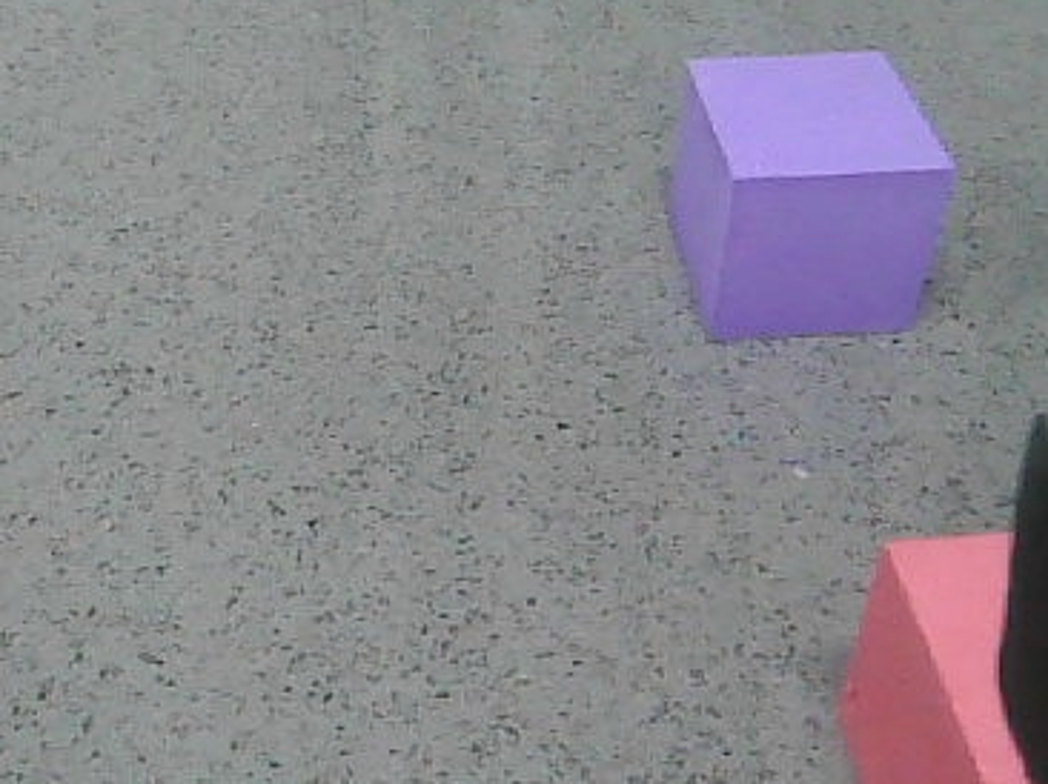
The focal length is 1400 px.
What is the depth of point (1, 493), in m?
0.363
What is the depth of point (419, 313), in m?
0.419
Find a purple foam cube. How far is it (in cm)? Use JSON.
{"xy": [814, 167], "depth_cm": 37.8}
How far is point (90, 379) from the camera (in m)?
0.396
